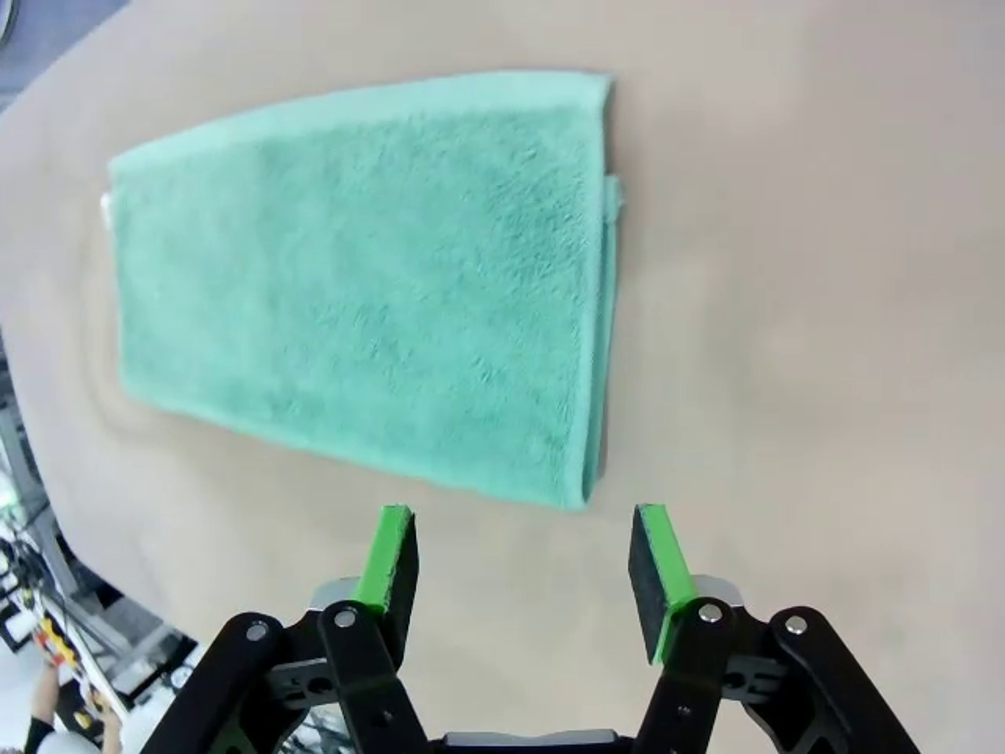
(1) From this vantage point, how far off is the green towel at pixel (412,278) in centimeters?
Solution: 25.8cm
